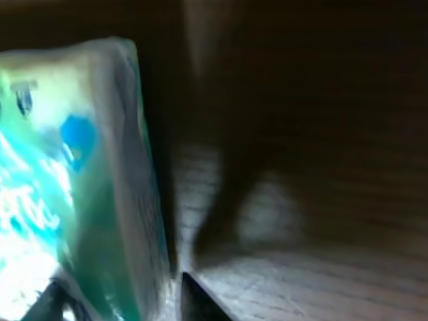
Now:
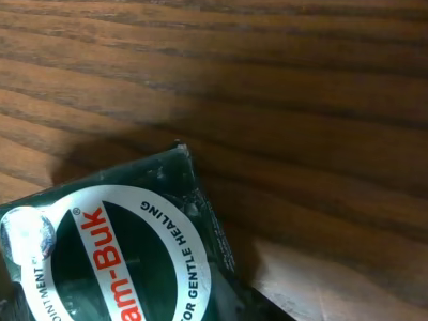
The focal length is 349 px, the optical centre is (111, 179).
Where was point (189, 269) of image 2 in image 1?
out of view
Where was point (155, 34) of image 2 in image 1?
out of view
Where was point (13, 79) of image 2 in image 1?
out of view
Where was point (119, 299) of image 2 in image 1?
out of view
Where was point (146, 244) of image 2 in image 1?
moved
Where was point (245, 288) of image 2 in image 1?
on the gripper
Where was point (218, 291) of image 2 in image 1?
on the gripper
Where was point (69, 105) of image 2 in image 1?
out of view
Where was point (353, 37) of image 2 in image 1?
out of view
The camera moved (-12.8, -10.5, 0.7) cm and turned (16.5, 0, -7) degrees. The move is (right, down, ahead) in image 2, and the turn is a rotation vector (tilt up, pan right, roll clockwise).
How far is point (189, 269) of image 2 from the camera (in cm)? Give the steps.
Match in image 1: out of view, so can't triangulate
Estimated depth ≈ 9.3 cm
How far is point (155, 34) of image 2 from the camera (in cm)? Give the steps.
Match in image 1: out of view, so can't triangulate
Estimated depth ≈ 11.4 cm
